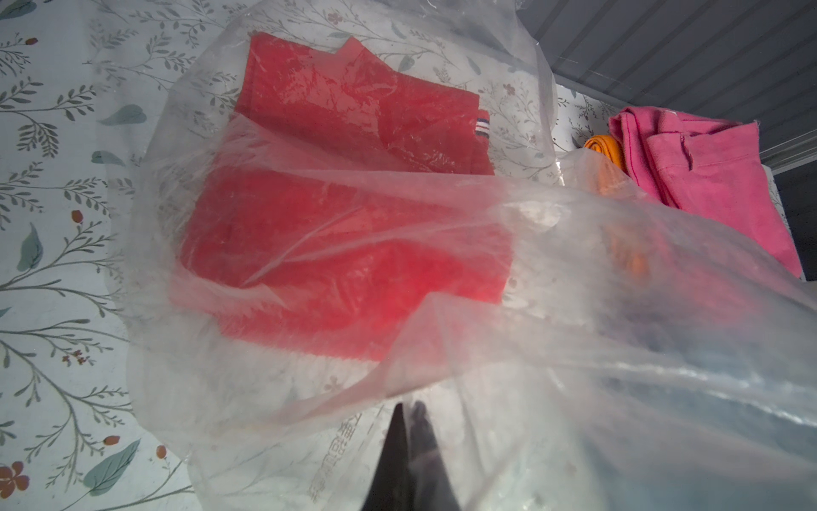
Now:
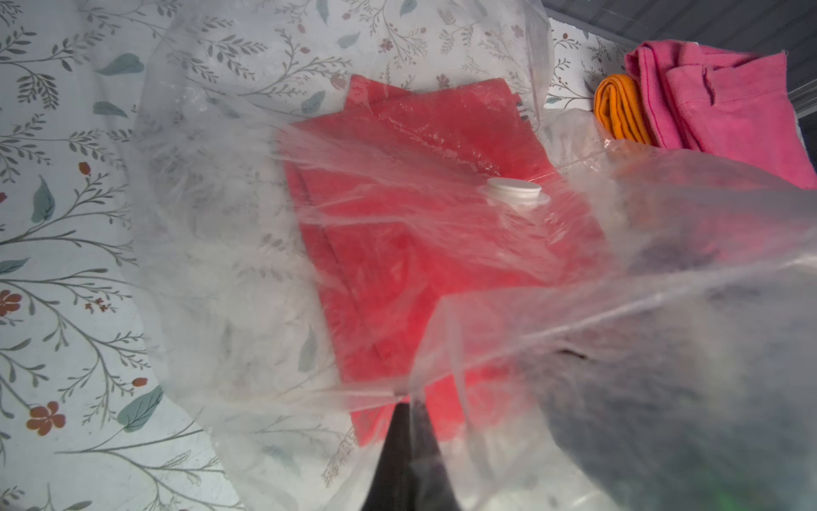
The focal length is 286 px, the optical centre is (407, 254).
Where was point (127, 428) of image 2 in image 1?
[92, 491]
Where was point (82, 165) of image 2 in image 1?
[75, 213]
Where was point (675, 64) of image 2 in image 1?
[656, 131]
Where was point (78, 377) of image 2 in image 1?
[47, 434]
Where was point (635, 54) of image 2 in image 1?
[618, 118]
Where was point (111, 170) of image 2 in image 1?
[103, 218]
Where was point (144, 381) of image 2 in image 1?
[116, 439]
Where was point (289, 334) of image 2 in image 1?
[270, 391]
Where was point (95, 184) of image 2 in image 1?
[86, 232]
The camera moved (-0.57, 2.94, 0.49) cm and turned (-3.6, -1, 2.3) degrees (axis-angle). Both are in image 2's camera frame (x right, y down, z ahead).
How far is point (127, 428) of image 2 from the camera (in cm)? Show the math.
Same point in image 1: (92, 491)
Lens distortion: small, but non-square pixels can throw off triangulation
Estimated depth: about 18.9 cm
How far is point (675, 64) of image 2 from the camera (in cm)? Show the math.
Same point in image 1: (656, 131)
Lens distortion: small, but non-square pixels can throw off triangulation
Estimated depth: about 33.4 cm
